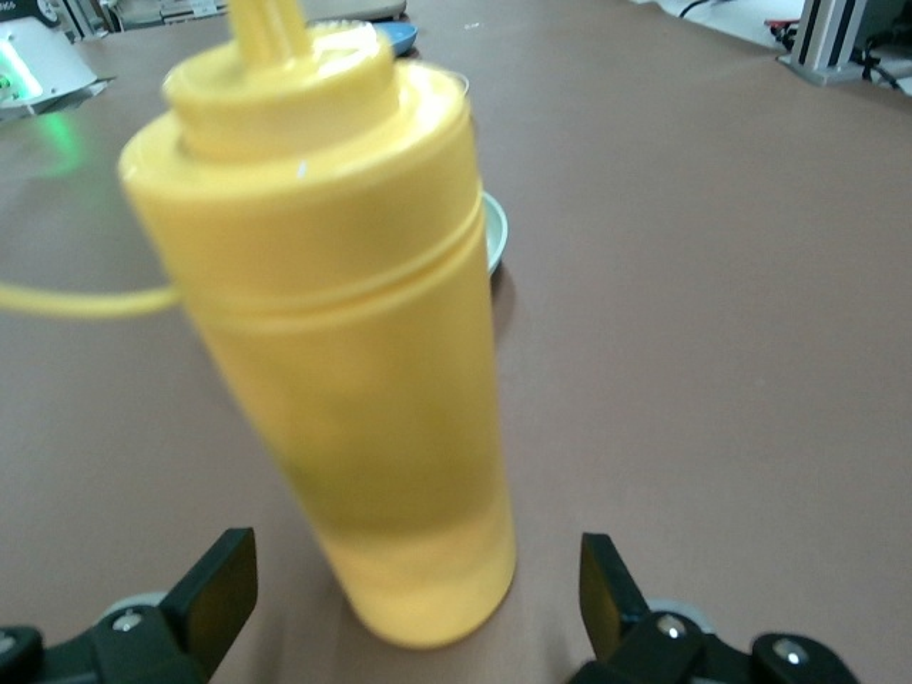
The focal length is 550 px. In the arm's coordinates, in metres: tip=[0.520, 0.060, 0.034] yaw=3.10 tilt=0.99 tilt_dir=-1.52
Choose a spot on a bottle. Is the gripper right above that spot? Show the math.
Bottle: at (334, 328)
Where the gripper would land: (423, 544)
Gap right in the picture ≈ 0.003 m
Gap up in the picture ≈ -0.016 m (measured parallel to the ground, though from here the point appears above the landing spot)
Picture right, in the arm's axes = (cos(yaw), sin(yaw)) = (cos(3.10), sin(3.10)) = (-0.999, 0.042)
Picture up, in the arm's axes = (-sin(yaw), cos(yaw)) = (-0.042, -0.999)
Move = gap right × picture right + gap up × picture up = 0.003 × (-0.999, 0.042) + (-0.016) × (-0.042, -0.999) = (-0.002, 0.016) m
Target = tip + move = (0.520, 0.060) + (-0.002, 0.016) = (0.518, 0.076) m
Length of the move = √((-0.002)² + 0.016²) = 0.016 m
Lined up (within 0.02 m)? 0.016 < 0.02, so yes
